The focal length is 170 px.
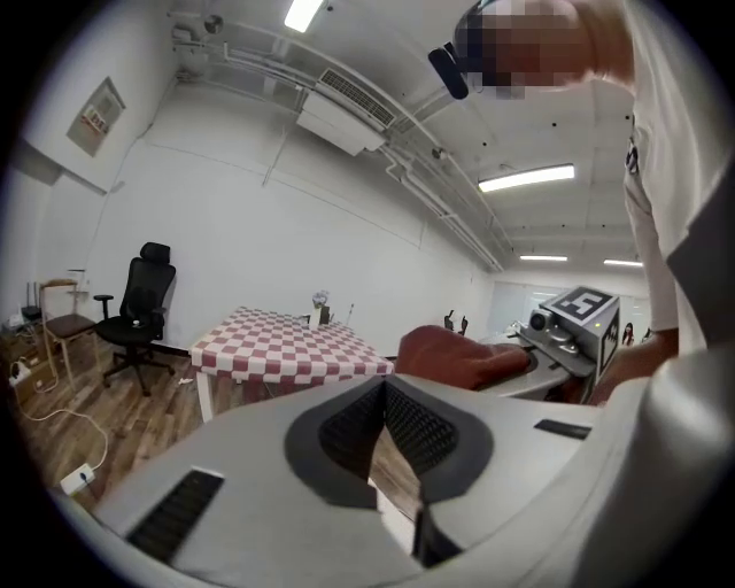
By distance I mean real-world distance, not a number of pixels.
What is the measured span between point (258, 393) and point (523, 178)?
10.987 ft

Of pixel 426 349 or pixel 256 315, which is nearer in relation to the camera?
pixel 426 349

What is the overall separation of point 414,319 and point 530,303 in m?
3.73

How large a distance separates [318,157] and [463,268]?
12.105 feet

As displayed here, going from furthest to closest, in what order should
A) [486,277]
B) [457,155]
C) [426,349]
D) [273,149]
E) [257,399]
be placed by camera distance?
[486,277], [457,155], [273,149], [257,399], [426,349]

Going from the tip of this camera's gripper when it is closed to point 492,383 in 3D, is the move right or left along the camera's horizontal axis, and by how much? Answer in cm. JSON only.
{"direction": "right", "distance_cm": 7.6}

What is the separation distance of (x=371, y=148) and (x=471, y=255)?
11.658 ft

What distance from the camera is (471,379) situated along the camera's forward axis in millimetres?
108

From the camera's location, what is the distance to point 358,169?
7.018ft

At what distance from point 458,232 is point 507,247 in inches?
99.49

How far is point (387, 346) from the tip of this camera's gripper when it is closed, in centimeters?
274.9

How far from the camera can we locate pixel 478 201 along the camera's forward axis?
309.2 cm

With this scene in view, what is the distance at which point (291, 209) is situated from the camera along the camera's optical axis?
173.0cm

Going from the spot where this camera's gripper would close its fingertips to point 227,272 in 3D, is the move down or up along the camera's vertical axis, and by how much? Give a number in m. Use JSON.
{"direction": "up", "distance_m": 0.218}

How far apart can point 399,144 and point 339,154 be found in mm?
806

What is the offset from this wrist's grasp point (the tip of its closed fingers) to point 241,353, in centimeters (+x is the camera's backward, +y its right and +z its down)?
(-47.3, -57.6, 21.4)

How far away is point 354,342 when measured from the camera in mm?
1176

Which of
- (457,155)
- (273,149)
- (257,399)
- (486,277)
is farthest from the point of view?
(486,277)

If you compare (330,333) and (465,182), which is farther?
(465,182)

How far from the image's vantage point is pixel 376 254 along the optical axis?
244.7 centimetres

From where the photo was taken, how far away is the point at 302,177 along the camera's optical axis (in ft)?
5.72

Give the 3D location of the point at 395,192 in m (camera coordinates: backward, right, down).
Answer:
(-2.540, 0.268, -1.543)

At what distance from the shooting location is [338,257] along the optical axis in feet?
6.96

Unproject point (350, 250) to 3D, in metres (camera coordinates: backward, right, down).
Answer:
(-2.215, -0.365, -0.500)

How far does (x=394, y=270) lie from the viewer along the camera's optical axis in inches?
104.98

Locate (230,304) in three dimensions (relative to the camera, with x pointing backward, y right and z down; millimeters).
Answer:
(-1464, -1536, 166)

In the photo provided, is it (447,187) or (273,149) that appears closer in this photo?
(273,149)
